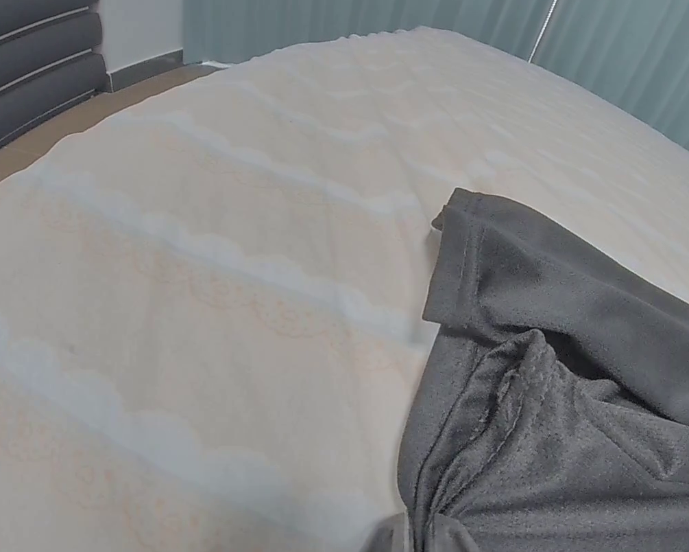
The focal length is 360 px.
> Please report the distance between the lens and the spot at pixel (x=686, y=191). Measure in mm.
414 mm
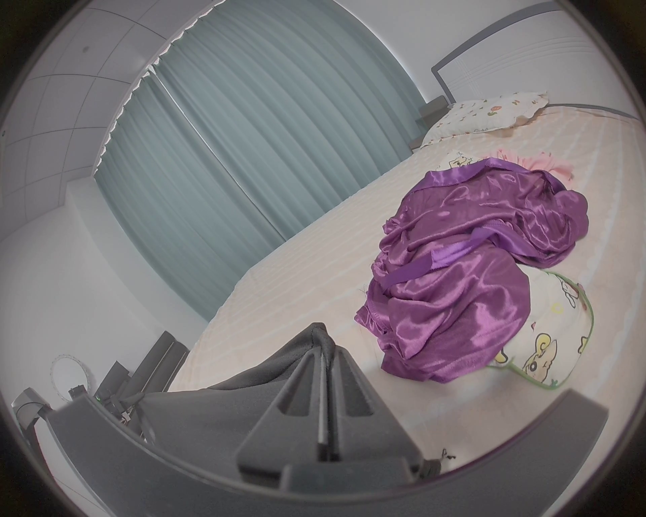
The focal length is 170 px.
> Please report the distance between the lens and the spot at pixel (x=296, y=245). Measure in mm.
941 mm
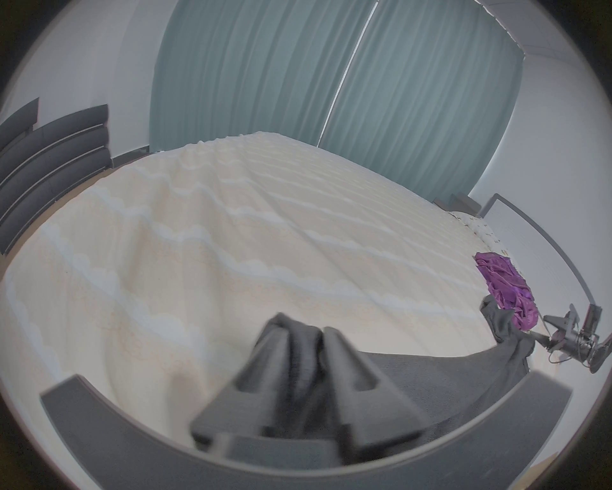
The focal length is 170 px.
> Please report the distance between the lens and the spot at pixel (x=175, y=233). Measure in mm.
130 mm
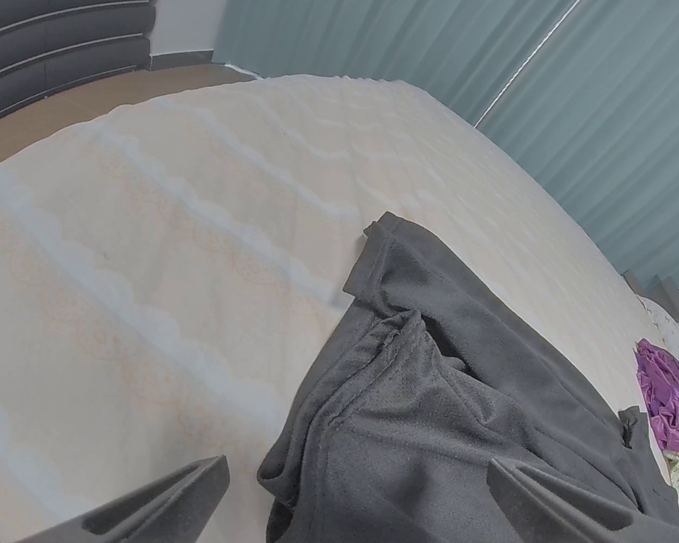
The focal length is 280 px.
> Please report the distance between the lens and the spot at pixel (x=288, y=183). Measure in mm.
224 mm
